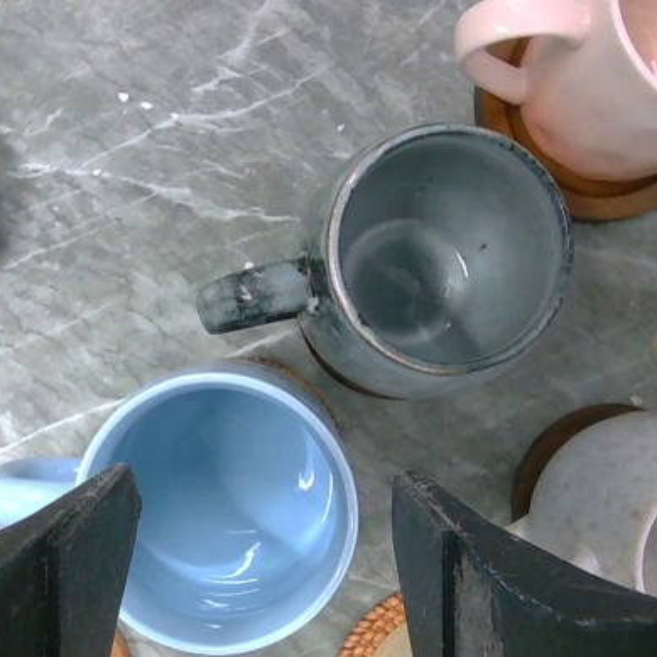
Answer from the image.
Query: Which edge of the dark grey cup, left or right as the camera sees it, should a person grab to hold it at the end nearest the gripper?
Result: left
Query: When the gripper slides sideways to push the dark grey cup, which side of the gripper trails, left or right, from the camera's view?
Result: left
